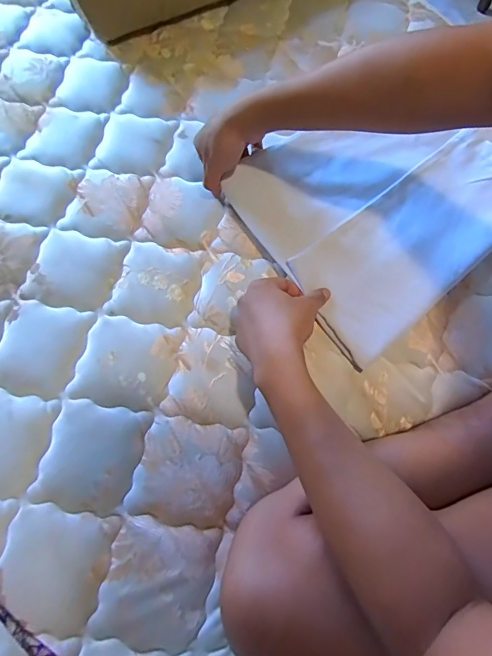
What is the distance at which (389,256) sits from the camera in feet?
1.617

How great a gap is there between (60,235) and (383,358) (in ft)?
1.432

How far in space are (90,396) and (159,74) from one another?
491 mm

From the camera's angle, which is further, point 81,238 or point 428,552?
point 81,238

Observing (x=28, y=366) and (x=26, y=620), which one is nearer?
(x=26, y=620)

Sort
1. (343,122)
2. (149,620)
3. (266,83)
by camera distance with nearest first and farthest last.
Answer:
(343,122)
(149,620)
(266,83)

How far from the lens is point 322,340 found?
0.494 metres

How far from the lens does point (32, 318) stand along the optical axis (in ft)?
1.730

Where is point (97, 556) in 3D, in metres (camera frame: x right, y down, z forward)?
(-0.137, 0.217, 0.450)

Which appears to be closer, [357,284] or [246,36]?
[357,284]

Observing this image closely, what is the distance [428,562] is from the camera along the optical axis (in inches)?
11.54

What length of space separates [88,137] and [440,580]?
659 mm

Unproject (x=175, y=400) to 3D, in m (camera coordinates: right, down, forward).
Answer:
(-0.073, 0.077, 0.489)

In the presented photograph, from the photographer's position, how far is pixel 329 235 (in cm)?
50.1

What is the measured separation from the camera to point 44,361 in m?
0.511

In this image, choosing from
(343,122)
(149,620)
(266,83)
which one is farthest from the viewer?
(266,83)

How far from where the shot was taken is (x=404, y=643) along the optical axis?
0.292m

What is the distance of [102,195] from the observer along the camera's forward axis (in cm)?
57.6

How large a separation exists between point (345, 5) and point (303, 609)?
0.825 meters

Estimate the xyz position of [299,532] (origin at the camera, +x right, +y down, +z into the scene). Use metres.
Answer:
(0.049, 0.172, 0.371)

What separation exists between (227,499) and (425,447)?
21.2cm

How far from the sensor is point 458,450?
38.9 cm

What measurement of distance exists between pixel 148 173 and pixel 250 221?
182 millimetres
